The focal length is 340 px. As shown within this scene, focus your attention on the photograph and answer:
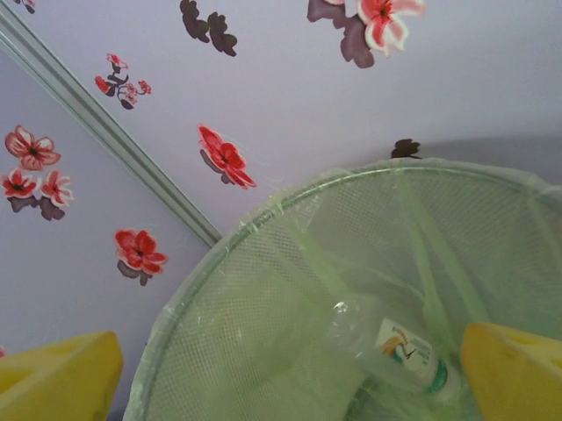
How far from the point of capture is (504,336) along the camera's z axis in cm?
7.9

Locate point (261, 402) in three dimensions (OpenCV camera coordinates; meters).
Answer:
(-0.019, 0.160, 0.284)

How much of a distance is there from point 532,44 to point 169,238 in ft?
2.043

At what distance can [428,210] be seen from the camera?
0.239m

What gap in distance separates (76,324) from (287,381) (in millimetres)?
428

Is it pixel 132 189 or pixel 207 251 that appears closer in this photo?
pixel 132 189

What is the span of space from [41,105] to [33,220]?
175 millimetres

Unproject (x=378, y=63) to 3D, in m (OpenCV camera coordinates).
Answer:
(0.078, -0.121, 0.279)

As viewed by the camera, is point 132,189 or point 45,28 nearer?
point 45,28

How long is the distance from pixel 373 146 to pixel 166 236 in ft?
1.553

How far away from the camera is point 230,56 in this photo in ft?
1.142

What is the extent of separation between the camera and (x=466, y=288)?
0.272 meters

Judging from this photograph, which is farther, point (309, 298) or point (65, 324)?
point (65, 324)

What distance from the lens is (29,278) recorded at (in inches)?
20.12

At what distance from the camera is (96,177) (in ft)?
1.885

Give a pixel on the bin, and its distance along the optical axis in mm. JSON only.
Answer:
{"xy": [263, 289], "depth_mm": 286}

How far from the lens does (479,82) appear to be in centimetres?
25.2

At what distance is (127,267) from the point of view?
0.620 meters

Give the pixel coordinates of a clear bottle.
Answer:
(395,351)
